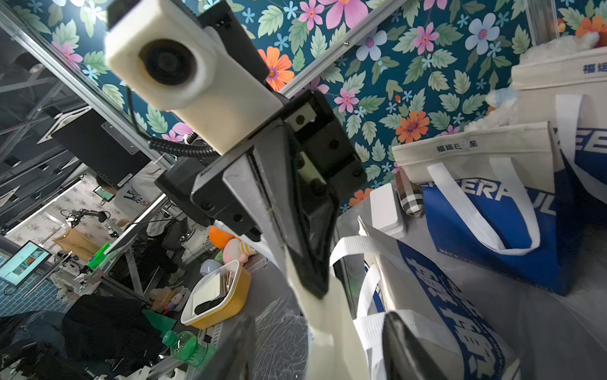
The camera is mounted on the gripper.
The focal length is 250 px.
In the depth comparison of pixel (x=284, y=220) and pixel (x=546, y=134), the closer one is pixel (x=284, y=220).
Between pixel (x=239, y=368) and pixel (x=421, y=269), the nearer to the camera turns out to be pixel (x=239, y=368).
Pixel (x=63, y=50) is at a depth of 64.4 cm.
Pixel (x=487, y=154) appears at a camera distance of 30.8 cm.
